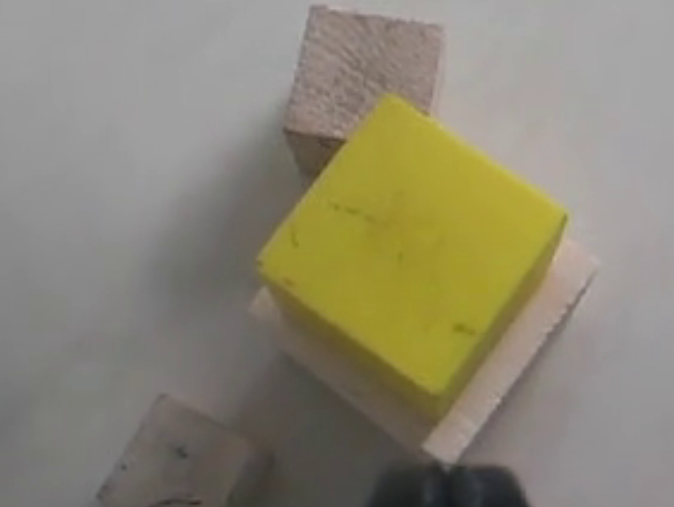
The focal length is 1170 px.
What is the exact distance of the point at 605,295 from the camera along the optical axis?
0.434m

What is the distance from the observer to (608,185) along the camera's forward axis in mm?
445

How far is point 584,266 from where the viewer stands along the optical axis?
0.357 meters

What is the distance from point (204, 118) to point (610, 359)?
182mm

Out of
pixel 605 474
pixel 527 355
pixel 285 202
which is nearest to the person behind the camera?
pixel 527 355

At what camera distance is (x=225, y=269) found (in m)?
0.449

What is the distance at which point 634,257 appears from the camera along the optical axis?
437mm

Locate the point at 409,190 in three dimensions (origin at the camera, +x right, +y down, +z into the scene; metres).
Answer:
(0.019, -0.016, 0.304)

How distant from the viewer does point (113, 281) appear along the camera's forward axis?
1.482ft

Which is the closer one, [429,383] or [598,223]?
[429,383]

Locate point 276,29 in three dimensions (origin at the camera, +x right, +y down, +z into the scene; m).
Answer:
(-0.024, -0.089, 0.471)

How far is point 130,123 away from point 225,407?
118 mm

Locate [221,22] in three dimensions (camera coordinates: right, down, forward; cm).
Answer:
(-4.6, -9.2, 47.4)

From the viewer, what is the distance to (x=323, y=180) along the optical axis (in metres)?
0.308

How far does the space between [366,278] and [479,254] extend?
0.029 metres

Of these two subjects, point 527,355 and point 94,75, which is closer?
point 527,355

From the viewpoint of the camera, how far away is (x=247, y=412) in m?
0.435

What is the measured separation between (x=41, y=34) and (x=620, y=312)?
0.824 feet

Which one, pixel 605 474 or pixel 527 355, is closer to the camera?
pixel 527 355

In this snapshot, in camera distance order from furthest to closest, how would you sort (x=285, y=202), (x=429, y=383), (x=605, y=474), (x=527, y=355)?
(x=285, y=202) > (x=605, y=474) > (x=527, y=355) > (x=429, y=383)

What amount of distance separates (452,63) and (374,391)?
0.164m

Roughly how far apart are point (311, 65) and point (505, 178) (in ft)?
0.429

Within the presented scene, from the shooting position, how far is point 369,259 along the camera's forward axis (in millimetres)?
301
